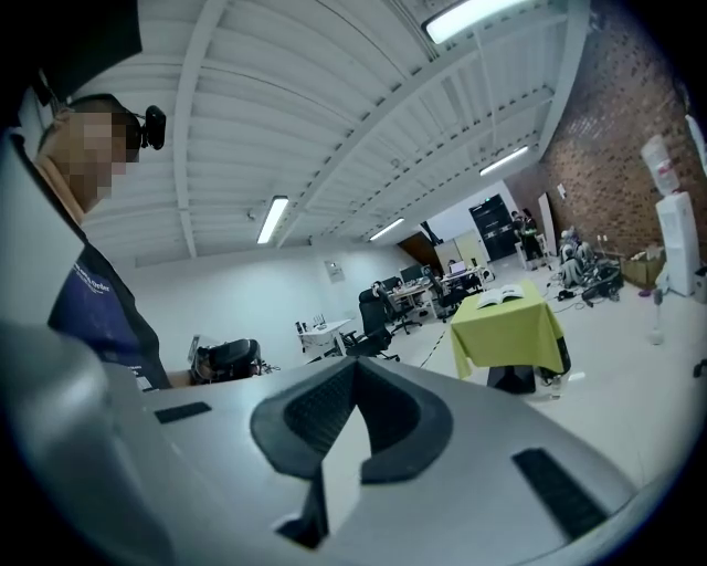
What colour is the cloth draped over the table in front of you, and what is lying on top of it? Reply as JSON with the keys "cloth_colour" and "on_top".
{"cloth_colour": "yellow-green", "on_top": "open book"}

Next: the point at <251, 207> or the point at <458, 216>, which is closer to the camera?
The point at <251, 207>

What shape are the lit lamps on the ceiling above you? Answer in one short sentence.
They are long, narrow rectangles.

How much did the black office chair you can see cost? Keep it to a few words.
Can't tell from the photo.

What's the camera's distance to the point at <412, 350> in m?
Roughly 2.43 m

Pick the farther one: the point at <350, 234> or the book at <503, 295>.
The point at <350, 234>

